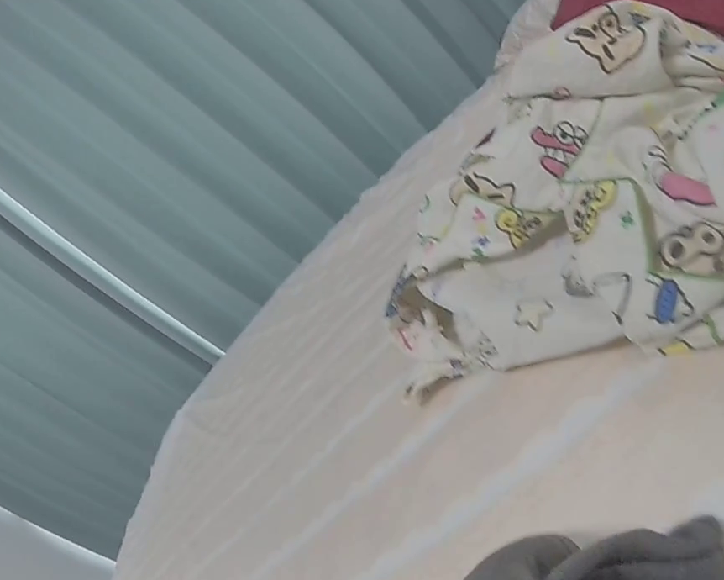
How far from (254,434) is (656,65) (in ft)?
1.96

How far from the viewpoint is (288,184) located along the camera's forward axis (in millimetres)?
1465

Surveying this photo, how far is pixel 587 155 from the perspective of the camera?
24.4 centimetres

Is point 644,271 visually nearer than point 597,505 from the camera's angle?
No

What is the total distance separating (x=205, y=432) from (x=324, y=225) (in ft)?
2.71

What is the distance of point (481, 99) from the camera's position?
91.4cm

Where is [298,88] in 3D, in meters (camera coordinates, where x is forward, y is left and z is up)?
(1.365, 0.207, 0.616)

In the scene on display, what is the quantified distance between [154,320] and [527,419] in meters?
1.63

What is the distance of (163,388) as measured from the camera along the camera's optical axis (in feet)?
5.63

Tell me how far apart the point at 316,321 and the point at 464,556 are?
0.54m

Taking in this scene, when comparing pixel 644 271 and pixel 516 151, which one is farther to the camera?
pixel 516 151

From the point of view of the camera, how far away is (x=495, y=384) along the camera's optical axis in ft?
0.84

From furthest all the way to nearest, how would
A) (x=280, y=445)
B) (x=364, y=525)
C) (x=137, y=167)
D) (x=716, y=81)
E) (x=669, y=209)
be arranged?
(x=137, y=167) > (x=280, y=445) > (x=364, y=525) > (x=716, y=81) > (x=669, y=209)

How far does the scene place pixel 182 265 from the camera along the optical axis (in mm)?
1544

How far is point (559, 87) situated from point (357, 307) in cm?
37.9

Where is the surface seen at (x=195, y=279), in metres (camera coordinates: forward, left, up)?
(1.565, 0.584, 0.053)

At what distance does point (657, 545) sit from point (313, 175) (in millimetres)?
1451

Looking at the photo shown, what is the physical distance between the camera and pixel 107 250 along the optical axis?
59.41 inches

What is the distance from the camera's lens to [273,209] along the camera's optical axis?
1.49 meters

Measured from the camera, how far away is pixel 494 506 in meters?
0.19

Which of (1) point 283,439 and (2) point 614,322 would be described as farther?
(1) point 283,439

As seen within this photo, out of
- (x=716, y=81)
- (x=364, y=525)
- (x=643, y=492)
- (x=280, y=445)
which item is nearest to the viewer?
(x=643, y=492)

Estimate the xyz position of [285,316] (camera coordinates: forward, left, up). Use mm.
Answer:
(938, 159, -52)
